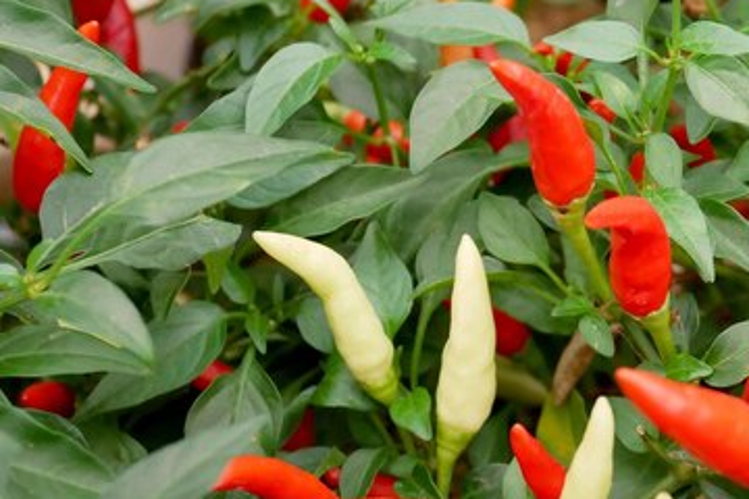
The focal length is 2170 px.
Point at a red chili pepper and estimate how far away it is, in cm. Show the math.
Pixel: (38, 144)
Endpoints: (23, 206), (90, 21)
Apparent size = √((90 - 23)² + (206 - 21)²) = 197 px
Actual size ≈ 4.6 cm
Depth = focal length × actual size / apparent size = 2170 × 4.6 / 197 = 50.7 cm
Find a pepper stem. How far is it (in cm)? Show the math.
Pixel: (583, 246)
Endpoints: (564, 206), (608, 300)
Apparent size = √((608 - 564)² + (300 - 206)²) = 104 px
Actual size ≈ 2.2 cm
Depth = focal length × actual size / apparent size = 2170 × 2.2 / 104 = 45.9 cm
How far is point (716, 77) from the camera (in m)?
0.460
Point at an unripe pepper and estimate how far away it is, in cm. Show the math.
Pixel: (465, 362)
Endpoints: (446, 493), (473, 242)
Apparent size = √((473 - 446)² + (493 - 242)²) = 252 px
Actual size ≈ 5.3 cm
Depth = focal length × actual size / apparent size = 2170 × 5.3 / 252 = 45.6 cm
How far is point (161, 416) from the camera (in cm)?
51.6
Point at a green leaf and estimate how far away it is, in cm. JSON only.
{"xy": [157, 497], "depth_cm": 38.3}
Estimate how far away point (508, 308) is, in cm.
49.7
